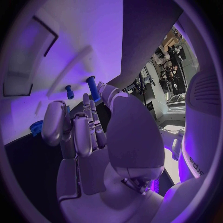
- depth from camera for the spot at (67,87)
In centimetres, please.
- 9.8 cm
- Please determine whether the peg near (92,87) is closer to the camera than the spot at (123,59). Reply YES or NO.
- YES
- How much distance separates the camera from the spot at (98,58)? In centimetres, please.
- 9.1 cm
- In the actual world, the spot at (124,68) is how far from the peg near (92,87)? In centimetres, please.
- 14.0 cm
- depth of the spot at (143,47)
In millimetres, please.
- 117 mm
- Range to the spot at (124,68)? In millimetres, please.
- 194 mm
